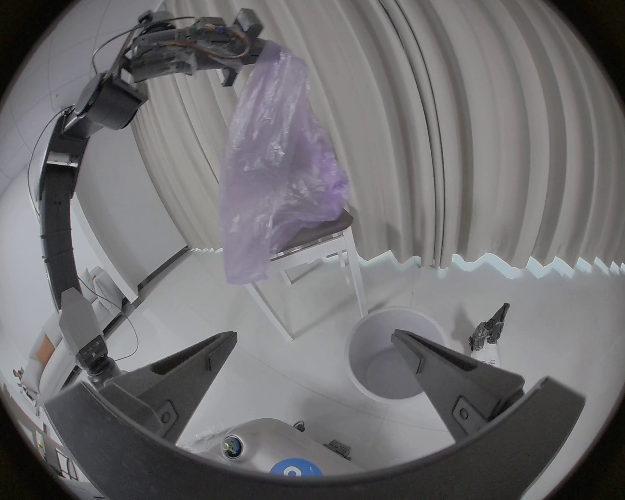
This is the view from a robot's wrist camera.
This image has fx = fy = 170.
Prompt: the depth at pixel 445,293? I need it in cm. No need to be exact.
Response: approx. 59 centimeters

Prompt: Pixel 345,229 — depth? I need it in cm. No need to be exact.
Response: approx. 45 centimeters

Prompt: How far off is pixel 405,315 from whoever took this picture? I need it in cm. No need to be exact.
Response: approx. 38 centimeters

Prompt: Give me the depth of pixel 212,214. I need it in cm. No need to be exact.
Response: approx. 160 centimeters

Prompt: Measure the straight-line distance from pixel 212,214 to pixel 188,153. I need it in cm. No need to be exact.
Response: approx. 65 centimeters

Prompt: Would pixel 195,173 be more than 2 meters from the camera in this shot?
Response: no

